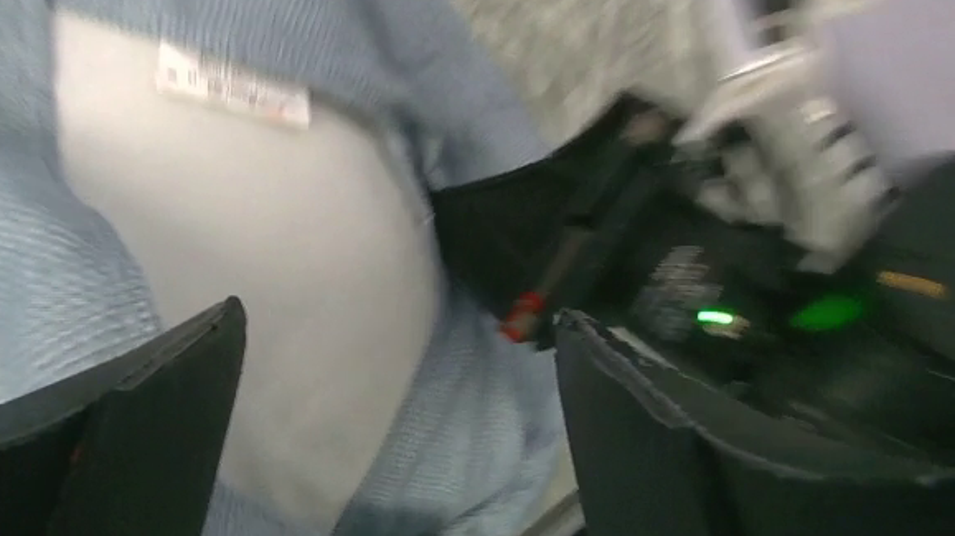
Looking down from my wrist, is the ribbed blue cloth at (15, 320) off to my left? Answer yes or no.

Yes.

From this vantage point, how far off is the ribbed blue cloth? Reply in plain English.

Depth: 16.7 cm.

